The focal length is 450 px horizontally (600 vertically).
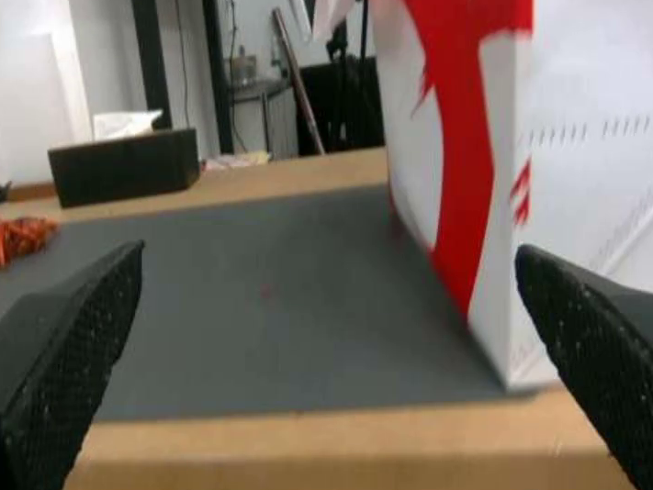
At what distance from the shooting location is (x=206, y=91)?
1.391m

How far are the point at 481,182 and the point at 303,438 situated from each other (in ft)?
0.433

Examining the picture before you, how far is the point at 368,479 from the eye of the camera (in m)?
0.209

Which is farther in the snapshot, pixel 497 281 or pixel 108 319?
pixel 497 281

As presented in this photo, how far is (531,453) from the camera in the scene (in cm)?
20.0

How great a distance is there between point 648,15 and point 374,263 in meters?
0.232

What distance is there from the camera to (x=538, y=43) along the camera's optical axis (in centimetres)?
19.5

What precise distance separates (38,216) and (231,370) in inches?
24.47

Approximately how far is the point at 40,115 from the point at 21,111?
4.3cm

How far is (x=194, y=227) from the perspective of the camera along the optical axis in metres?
0.544

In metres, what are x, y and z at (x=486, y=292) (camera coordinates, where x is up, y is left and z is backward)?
(-0.019, -0.082, -0.238)

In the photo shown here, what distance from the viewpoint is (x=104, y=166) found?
712mm

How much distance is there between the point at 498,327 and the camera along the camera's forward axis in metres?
0.232

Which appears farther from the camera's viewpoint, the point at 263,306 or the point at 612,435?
the point at 263,306

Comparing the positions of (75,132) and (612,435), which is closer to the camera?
(612,435)

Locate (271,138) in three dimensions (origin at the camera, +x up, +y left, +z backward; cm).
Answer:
(37.1, 25.9, -206.2)

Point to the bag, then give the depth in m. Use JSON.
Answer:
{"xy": [584, 86], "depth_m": 0.201}

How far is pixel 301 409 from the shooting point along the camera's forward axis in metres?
0.238
